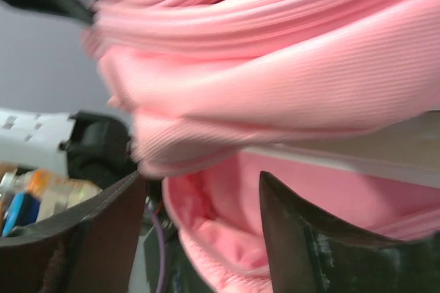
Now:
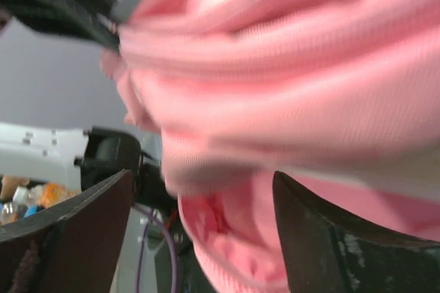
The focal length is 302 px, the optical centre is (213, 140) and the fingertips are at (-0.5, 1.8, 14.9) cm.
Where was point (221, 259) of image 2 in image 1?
[207, 245]
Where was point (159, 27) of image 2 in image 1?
out of view
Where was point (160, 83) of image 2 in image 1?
[137, 58]
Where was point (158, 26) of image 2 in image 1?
out of view
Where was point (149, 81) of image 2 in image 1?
[126, 57]
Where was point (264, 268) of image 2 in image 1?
[249, 254]
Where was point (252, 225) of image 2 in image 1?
[239, 210]
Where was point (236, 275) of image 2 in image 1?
[223, 261]
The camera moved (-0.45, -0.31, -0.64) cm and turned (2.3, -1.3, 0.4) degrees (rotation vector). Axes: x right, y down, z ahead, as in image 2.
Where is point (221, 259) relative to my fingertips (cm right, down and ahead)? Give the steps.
Match in image 1: (207, 245)
Lens distortion: small
Corrected for the turn = (207, 245) rotated by (-2.3, 1.3, -0.4) degrees = (215, 259)
Parallax in x = 215 - 221 = -6 px, too small to triangulate
Depth by eye ≈ 20.2 cm
Right of the camera = (x - centre x) · depth / focal length = (221 - 213) · 20.2 / 302 = 0.5 cm
Down from the camera = (y - centre y) · depth / focal length = (259 - 140) · 20.2 / 302 = 8.0 cm
Offset = (right, down, depth) - fingertips = (0.5, 8.0, 20.2) - (-0.5, 1.8, 14.9) = (1.0, 6.2, 5.3) cm
Between the fingers? no
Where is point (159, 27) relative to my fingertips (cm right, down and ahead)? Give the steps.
Match in image 1: out of view, so can't triangulate
Depth by eye ≈ 14.5 cm
Right of the camera = (x - centre x) · depth / focal length = (159 - 213) · 14.5 / 302 = -2.6 cm
Down from the camera = (y - centre y) · depth / focal length = (27 - 140) · 14.5 / 302 = -5.4 cm
Offset = (right, down, depth) - fingertips = (-2.6, -5.4, 14.5) - (-0.5, 1.8, 14.9) = (-2.1, -7.2, -0.4) cm
Between the fingers? no
